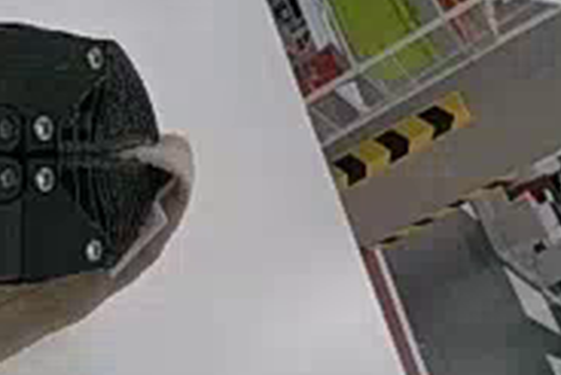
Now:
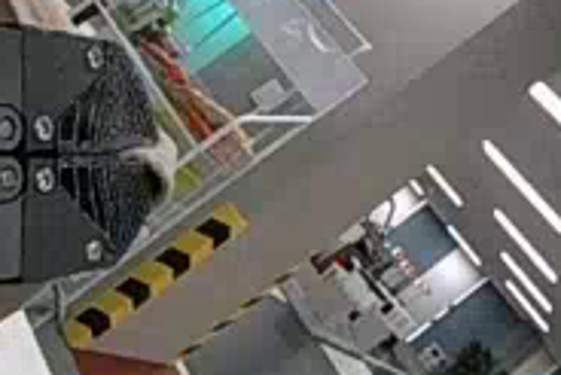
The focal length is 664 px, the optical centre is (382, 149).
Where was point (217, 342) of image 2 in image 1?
[415, 240]
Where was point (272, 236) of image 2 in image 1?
[486, 140]
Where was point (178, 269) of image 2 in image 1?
[395, 153]
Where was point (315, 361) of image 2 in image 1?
[498, 282]
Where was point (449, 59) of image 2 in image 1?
out of view
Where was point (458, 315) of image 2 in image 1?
out of view
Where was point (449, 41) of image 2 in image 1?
out of view
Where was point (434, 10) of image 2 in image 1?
out of view
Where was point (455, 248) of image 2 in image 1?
out of view
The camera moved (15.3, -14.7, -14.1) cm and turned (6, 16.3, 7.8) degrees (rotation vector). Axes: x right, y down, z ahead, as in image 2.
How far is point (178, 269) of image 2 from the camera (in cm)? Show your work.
In image 1: (395, 153)
Lens distortion: small
Without the rotation = (395, 153) rotated by (-6, -16.3, -7.8) degrees = (207, 236)
Shift in y = 236 − 269 = -33 px
Pixels from centre = 236 − 149 = 87 px
Depth = (focal length × move down − pixels from centre × move ahead) / shift = (664 × (-14.7) − 87 × (-14.1)) / (-33) = (-9760.8 − (-1226.7)) / (-33) = -8534.1 / (-33) = 258.6 cm
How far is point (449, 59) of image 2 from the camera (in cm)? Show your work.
In image 1: out of view, so can't triangulate
Estimated depth ≈ 262.9 cm
